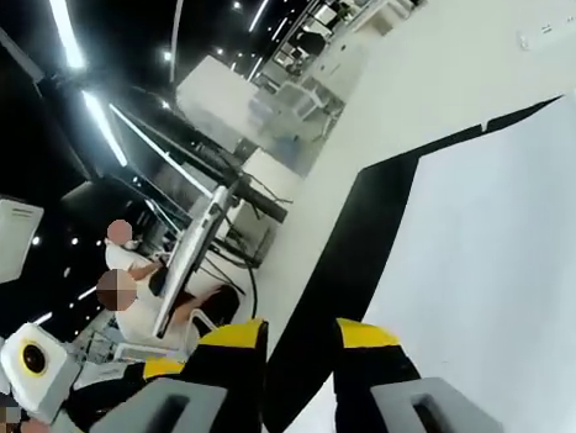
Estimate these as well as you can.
Camera distance of the spot at (138, 355), in cm?
Answer: The depth is 118 centimeters.
camera to the spot at (151, 26) longer than camera to the spot at (227, 148)? (Y/N)
Answer: N.
What depth would a depth sensor at the camera report for the spot at (476, 233), in cm?
Answer: Roughly 14 centimeters from the viewpoint.
The spot at (353, 63) and the spot at (227, 98): which of them is farther from the lens?
Answer: It would be the spot at (227, 98).
I want to know how far the spot at (322, 260) is from the camera. Use cm.
Answer: Somewhere near 29 centimeters.
